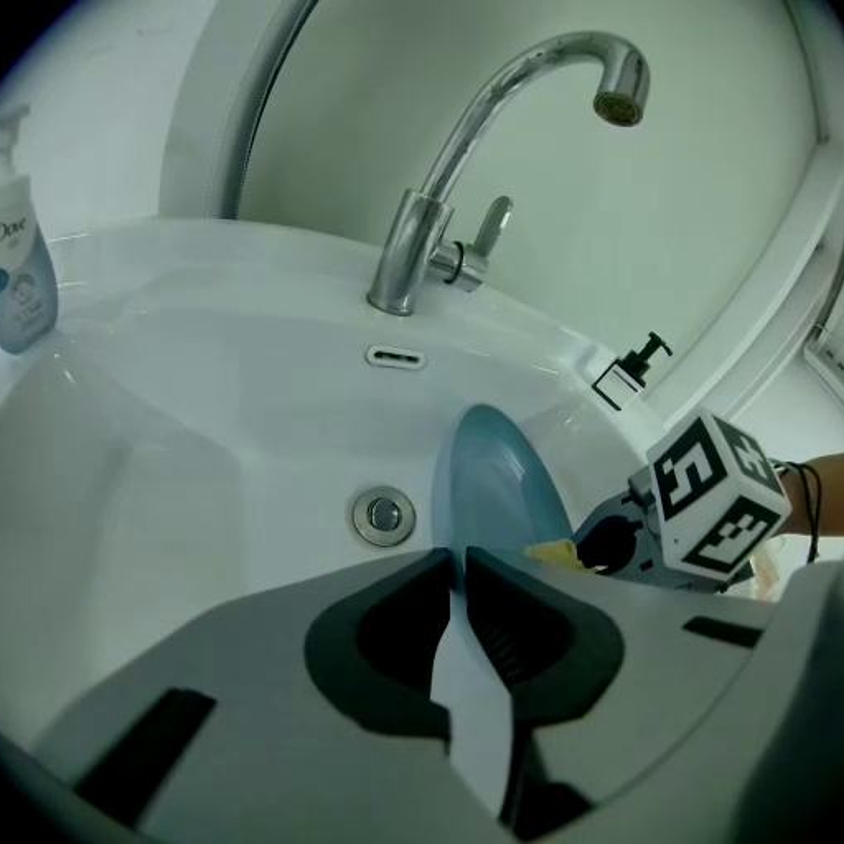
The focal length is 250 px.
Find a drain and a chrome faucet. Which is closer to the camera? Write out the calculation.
Drain: pixel (381, 515), depth ≈ 23.2 cm
Chrome faucet: pixel (419, 253), depth ≈ 18.7 cm
Comparison: 18.7 < 23.2
Closer to the camera: chrome faucet
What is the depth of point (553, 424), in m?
0.359
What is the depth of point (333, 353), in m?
0.188
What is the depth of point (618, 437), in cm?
31.7
